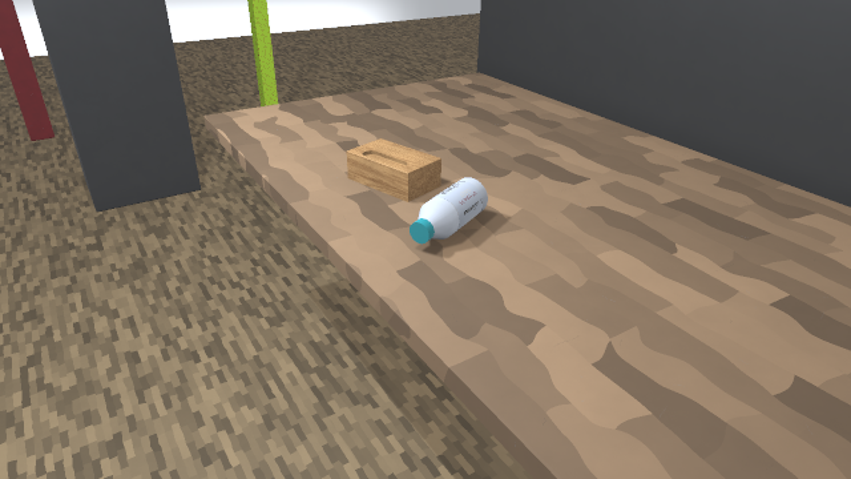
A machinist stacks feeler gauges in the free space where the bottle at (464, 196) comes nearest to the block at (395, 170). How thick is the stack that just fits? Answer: 6.2 centimeters
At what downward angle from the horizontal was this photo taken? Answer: 30 degrees
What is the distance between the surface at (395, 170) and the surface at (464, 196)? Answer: 13.7 centimeters
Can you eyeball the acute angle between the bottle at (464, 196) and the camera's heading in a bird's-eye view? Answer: 33 degrees
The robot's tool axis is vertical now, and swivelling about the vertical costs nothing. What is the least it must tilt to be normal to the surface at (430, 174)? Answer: 90 degrees
